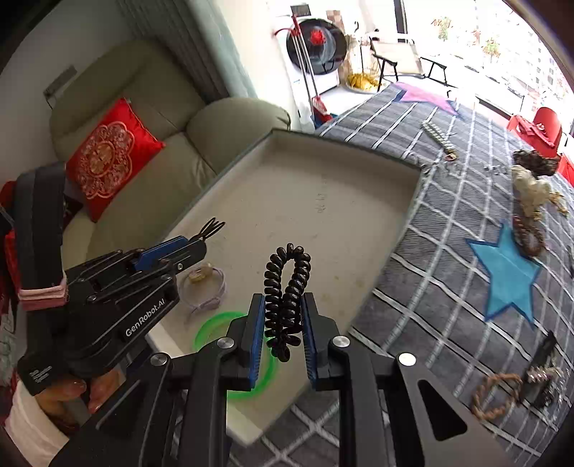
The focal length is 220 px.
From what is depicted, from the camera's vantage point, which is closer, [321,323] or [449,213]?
[321,323]

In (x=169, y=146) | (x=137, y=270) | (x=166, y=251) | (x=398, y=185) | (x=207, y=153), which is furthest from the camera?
(x=169, y=146)

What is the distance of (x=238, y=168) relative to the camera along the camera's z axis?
269mm

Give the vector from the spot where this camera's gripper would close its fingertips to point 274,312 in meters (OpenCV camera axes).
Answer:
(-0.005, -0.001, -0.014)

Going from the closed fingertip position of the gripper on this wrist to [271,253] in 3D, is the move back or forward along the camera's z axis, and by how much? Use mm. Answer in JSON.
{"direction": "forward", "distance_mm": 85}

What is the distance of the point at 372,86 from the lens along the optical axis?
1.416m

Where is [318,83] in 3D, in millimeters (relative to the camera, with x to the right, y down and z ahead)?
(296, -1289, 1395)

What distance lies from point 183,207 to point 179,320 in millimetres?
345

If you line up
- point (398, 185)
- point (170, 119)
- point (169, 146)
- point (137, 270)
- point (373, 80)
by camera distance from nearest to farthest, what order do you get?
1. point (137, 270)
2. point (398, 185)
3. point (169, 146)
4. point (170, 119)
5. point (373, 80)

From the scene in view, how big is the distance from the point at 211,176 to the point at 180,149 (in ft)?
0.731

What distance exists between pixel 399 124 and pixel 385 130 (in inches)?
1.51

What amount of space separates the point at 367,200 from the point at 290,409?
209 mm

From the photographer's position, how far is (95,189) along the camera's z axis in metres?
0.590

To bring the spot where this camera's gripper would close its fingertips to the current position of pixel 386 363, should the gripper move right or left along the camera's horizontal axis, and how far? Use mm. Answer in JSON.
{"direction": "right", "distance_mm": 37}

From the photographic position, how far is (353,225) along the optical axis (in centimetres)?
20.6

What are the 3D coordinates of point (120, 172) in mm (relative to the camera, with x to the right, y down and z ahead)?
(-579, -265, 611)

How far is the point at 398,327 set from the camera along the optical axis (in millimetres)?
152

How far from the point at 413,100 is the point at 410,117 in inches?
3.85

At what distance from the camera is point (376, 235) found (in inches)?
7.68

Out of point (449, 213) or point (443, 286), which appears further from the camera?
point (449, 213)

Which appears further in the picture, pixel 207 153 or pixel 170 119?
pixel 170 119

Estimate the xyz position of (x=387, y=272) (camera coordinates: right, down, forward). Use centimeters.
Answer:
(9.5, 2.3, 17.8)

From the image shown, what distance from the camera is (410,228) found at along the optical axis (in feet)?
0.632

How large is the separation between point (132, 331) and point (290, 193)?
0.683 ft

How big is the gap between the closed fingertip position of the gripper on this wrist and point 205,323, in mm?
91

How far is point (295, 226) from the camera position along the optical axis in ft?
0.731

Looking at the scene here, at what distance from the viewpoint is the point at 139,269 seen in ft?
0.509
